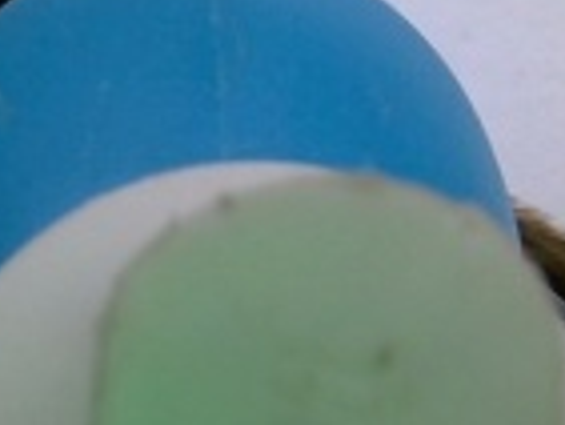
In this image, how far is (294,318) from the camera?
2.51 inches

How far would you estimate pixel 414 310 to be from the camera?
2.63 inches

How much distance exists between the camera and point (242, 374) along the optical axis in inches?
2.44

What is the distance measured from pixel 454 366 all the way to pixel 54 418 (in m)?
0.029

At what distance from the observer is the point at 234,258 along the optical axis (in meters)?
0.063

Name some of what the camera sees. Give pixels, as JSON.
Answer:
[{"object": "bottle", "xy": [194, 122]}]

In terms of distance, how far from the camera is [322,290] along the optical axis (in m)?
0.065

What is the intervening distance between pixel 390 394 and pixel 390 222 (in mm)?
12

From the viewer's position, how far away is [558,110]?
1.001 feet

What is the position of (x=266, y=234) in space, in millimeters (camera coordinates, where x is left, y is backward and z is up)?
(1, -64, -2)

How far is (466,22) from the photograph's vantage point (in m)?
0.303

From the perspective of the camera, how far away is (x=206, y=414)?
6.1cm

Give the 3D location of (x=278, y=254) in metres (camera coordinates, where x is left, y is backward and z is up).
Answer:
(0.001, -0.064, -0.003)
